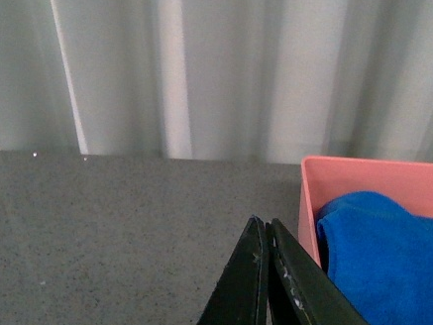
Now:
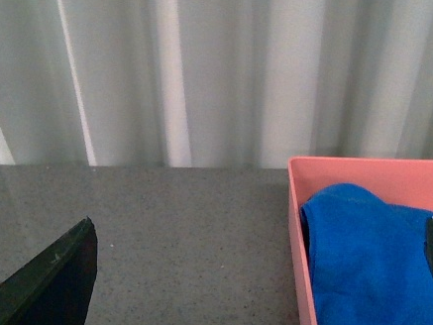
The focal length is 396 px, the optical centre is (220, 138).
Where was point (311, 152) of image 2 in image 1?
[324, 147]
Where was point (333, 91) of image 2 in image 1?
[352, 81]
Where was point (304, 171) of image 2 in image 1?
[319, 173]
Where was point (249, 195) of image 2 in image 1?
[254, 194]
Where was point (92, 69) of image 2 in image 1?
[83, 48]
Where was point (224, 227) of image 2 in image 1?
[226, 230]
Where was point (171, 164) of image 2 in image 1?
[170, 155]
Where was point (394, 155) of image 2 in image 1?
[416, 153]
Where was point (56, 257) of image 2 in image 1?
on the gripper
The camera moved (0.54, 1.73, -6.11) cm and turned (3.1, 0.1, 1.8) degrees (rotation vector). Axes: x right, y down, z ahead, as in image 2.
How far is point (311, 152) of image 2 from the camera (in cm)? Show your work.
Same point in image 1: (324, 147)
Lens distortion: small
Without the rotation = (324, 147) rotated by (-3.1, -0.1, -1.8) degrees = (324, 165)
Disparity in x = 324 - 311 = 13 px
Pixels from centre = 324 - 220 = 104 px
Depth = (focal length * move right - pixels from centre * move ahead) / disparity = (396 * 0.54 - 104 * (-6.11)) / 13 = (213.84 - (-635.44)) / 13 = 849.28 / 13 = 65.3 cm
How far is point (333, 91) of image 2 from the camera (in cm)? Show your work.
Same point in image 1: (352, 81)
Lens distortion: small
Without the rotation = (352, 81) rotated by (-3.1, -0.1, -1.8) degrees = (349, 99)
Disparity in x = 349 - 333 = 16 px
Pixels from centre = 349 - 220 = 129 px
Depth = (focal length * move right - pixels from centre * move ahead) / disparity = (396 * 0.54 - 129 * (-6.11)) / 16 = (213.84 - (-788.19)) / 16 = 1002.03 / 16 = 62.6 cm
